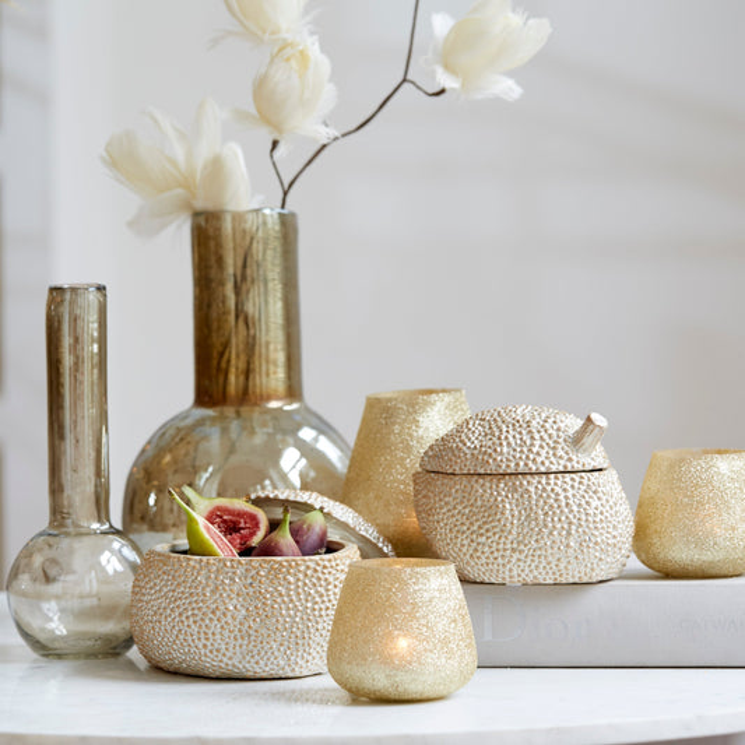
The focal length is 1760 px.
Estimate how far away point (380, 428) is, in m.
1.29
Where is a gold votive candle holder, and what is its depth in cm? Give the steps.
Location: (397, 459)
Endpoints: (379, 530), (417, 389)
Apparent span = sqrt((417 - 379)^2 + (530 - 389)^2) = 146 px
Actual span: about 10.7 cm
Distance = focal length * actual span / apparent span = 1760 * 10.7 / 146 = 129.0 cm
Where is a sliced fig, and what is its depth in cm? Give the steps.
Location: (231, 517)
Endpoints: (182, 489), (263, 536)
Apparent span = sqrt((263 - 182)^2 + (536 - 489)^2) = 94 px
Actual span: about 6.2 cm
Distance = focal length * actual span / apparent span = 1760 * 6.2 / 94 = 116.1 cm
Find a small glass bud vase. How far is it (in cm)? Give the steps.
Location: (80, 529)
Endpoints: (74, 657), (77, 285)
Apparent span = sqrt((77 - 74)^2 + (657 - 285)^2) = 372 px
Actual span: about 25.3 cm
Distance = focal length * actual span / apparent span = 1760 * 25.3 / 372 = 119.7 cm
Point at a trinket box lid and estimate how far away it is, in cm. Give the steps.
Location: (520, 443)
Endpoints: (425, 452), (601, 436)
Apparent span = sqrt((601 - 425)^2 + (452 - 436)^2) = 177 px
Actual span: about 11.5 cm
Distance = focal length * actual span / apparent span = 1760 * 11.5 / 177 = 114.4 cm
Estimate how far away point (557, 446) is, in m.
1.14
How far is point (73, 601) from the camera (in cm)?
118.1
